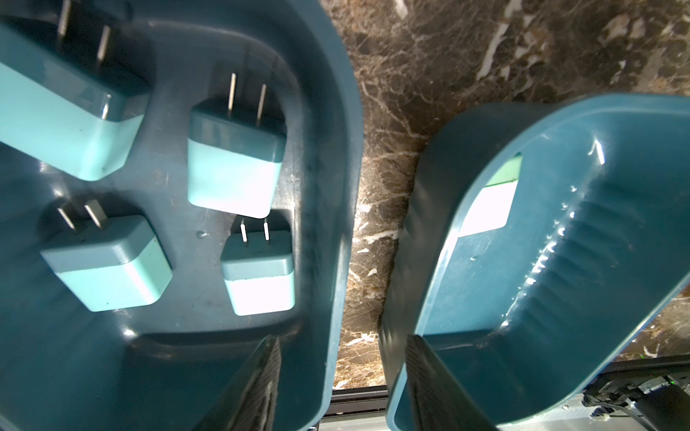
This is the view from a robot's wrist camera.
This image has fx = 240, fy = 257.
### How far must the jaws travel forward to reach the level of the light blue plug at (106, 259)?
38mm more.

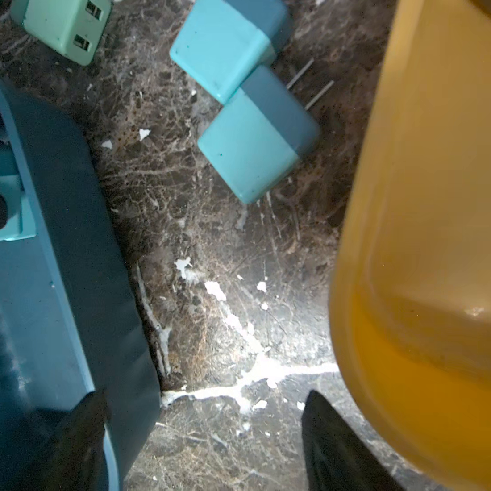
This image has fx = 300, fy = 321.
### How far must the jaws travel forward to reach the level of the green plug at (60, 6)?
139mm more.

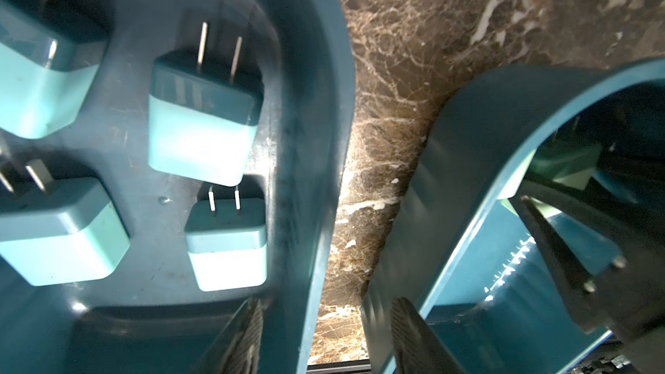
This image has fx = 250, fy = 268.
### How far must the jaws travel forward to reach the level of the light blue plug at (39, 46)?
25mm more.

